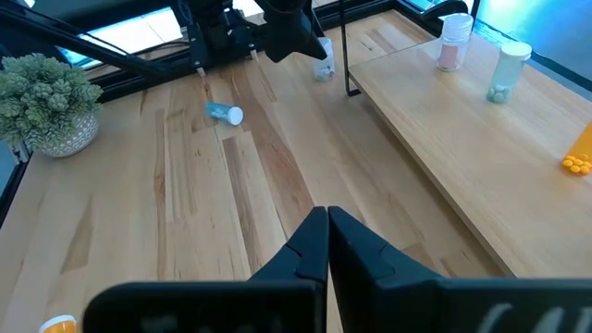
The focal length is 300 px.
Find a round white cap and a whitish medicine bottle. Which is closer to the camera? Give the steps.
Round white cap: at (235, 116), depth: about 45.4 cm
Whitish medicine bottle: at (514, 52), depth: about 29.5 cm
Depths: 29.5 < 45.4
Closer to the camera: whitish medicine bottle
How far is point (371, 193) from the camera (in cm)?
34.5
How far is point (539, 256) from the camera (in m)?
0.229
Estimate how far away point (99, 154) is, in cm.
47.2
